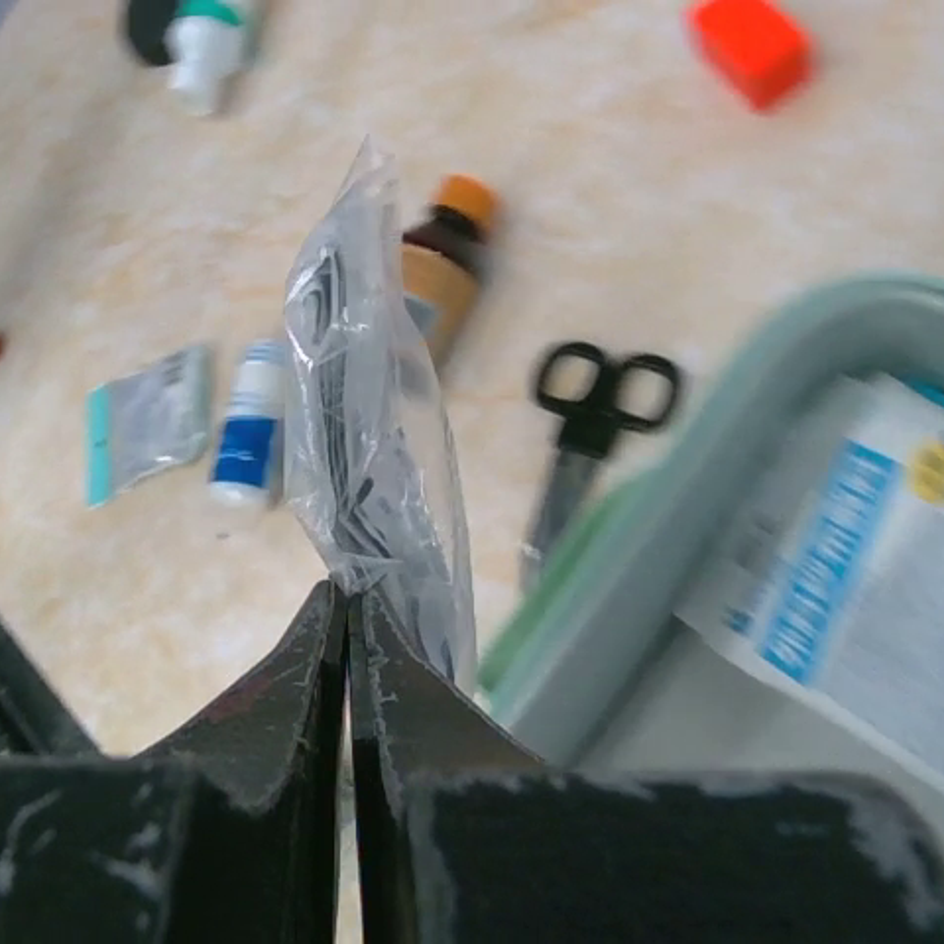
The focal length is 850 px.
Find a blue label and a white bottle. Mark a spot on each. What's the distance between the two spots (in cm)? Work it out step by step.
Blue label: at (842, 530), depth ≈ 25.3 cm
White bottle: at (207, 38), depth ≈ 52.1 cm
Difference across the image ≈ 37.5 cm
Depth difference = 52.1 - 25.3 = 26.8 cm
Distance = √(difference across the image² + depth difference²) = √(37.5² + 26.8²) = 46.1 cm
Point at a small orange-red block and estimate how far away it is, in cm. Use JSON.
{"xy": [750, 40], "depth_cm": 34.0}
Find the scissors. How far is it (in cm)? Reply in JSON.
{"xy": [594, 417], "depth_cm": 35.1}
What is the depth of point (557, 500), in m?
0.35
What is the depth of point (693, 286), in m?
0.35
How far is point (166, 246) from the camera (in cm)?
53.8
